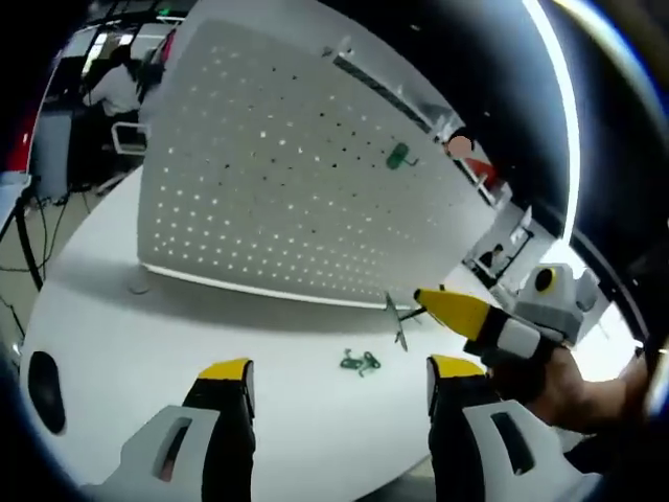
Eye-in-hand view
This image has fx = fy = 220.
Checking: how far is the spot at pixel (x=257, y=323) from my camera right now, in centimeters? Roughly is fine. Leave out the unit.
34
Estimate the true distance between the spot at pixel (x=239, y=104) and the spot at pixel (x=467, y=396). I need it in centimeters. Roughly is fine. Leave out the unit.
30
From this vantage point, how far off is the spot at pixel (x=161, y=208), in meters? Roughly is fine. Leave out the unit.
0.23
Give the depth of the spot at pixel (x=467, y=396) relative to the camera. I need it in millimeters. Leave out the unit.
63
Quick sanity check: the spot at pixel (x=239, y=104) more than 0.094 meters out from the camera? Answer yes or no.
Yes.
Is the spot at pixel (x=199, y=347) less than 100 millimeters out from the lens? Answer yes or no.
No.
